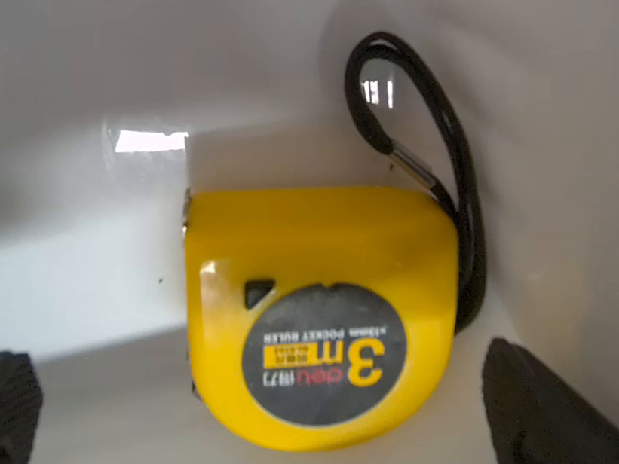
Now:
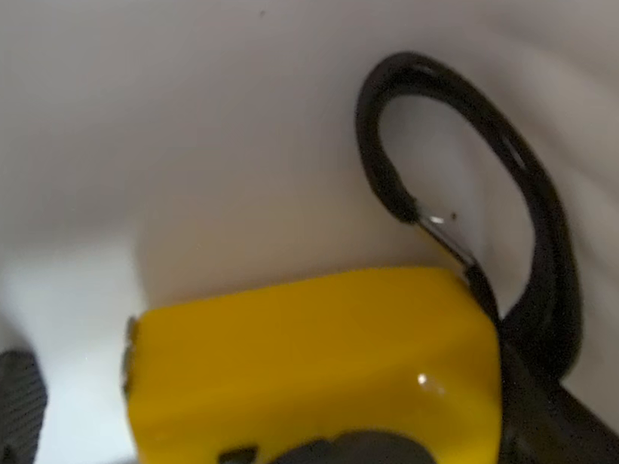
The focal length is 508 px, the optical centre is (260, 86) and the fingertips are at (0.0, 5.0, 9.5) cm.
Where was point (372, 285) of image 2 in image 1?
[359, 194]
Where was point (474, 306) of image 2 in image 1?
[437, 208]
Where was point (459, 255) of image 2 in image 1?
[425, 177]
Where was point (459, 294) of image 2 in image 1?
[426, 202]
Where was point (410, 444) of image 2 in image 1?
[386, 307]
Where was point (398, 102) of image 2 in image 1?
[374, 62]
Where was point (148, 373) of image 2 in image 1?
[201, 219]
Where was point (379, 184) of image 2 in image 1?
[361, 122]
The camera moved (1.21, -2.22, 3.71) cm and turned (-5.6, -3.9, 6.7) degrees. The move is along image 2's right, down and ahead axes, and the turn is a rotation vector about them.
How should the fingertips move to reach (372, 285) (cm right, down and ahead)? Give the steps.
Same point in image 1: (359, 194)
Lens distortion: small
Without the rotation = (359, 194) rotated by (5.6, 3.9, -6.7) degrees = (403, 130)
Parallax in y = 130 - 285 = -155 px
Pixels from centre = 130 - 86 = 44 px
Depth = (focal length × move down - pixels from centre × move ahead) / parallax = (508 × (-2.22) - 44 × 3.71) / (-155) = (-1127.76 - 163.24) / (-155) = -1291 / (-155) = 8.3 cm
Right of the camera ≈ 1.8 cm
Down from the camera ≈ 3.0 cm
From the fingertips = (right, down, depth) - fingertips = (1.8, 3.0, 8.3) - (0.0, 5.0, 9.5) = (1.8, -2.0, -1.2) cm
Between the fingers? no
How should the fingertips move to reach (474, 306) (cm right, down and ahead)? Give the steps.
Same point in image 1: (437, 208)
Lens distortion: small
Without the rotation = (437, 208) rotated by (5.6, 3.9, -6.7) degrees = (484, 136)
Parallax in y = 136 - 306 = -170 px
Pixels from centre = 136 - 86 = 50 px
Depth = (focal length × move down - pixels from centre × move ahead) / parallax = (508 × (-2.22) - 50 × 3.71) / (-170) = (-1127.76 - 185.5) / (-170) = -1313.26 / (-170) = 7.7 cm
Right of the camera ≈ 3.3 cm
Down from the camera ≈ 3.1 cm
From the fingertips = (right, down, depth) - fingertips = (3.3, 3.1, 7.7) - (0.0, 5.0, 9.5) = (3.3, -1.9, -1.8) cm
Between the fingers? no
